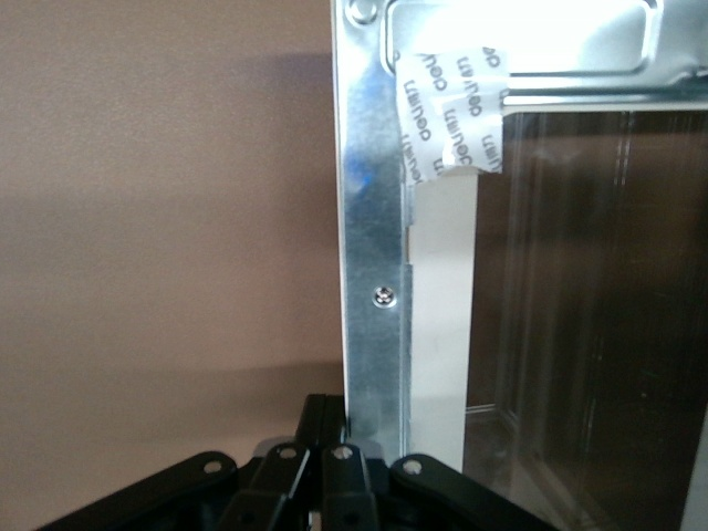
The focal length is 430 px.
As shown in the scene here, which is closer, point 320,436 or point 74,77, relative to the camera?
point 320,436

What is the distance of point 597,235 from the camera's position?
176 millimetres

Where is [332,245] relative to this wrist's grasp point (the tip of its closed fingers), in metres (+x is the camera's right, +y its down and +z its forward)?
(-0.001, -0.062, 0.019)

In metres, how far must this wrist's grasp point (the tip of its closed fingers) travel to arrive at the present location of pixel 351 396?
0.034

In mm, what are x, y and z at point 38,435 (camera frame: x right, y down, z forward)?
(-147, 77, 193)

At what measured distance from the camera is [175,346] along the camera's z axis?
0.602 feet

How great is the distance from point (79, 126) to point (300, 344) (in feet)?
0.396

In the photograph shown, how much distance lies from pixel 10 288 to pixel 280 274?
11.2 centimetres

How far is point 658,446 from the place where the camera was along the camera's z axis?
206 millimetres

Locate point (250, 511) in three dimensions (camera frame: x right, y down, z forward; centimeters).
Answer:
(-2.0, 4.6, 8.0)

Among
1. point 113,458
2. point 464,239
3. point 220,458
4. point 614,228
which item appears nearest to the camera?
point 220,458

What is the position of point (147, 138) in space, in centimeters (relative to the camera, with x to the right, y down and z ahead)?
(-8.0, -4.9, 16.1)

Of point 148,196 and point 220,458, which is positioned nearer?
point 220,458

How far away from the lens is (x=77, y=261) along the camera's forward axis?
6.80 inches

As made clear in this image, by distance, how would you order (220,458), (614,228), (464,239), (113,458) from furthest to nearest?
(113,458) > (614,228) > (464,239) > (220,458)

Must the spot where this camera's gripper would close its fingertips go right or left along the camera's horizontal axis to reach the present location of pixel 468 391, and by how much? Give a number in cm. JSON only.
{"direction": "right", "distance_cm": 5.9}

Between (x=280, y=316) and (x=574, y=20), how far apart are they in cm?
14.3

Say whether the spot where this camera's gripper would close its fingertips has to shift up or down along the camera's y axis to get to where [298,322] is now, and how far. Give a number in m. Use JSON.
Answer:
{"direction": "up", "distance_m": 0.029}

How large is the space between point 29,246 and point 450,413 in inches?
7.21

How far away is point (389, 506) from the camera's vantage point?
0.099 meters

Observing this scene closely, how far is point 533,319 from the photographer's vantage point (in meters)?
0.186

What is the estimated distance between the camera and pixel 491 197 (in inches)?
6.62

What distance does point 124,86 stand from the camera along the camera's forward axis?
156mm

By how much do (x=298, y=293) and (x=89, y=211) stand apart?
0.089 m

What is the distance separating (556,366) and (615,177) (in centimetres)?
8.6

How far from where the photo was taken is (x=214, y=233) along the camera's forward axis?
0.171m

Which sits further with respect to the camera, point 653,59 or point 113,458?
point 113,458
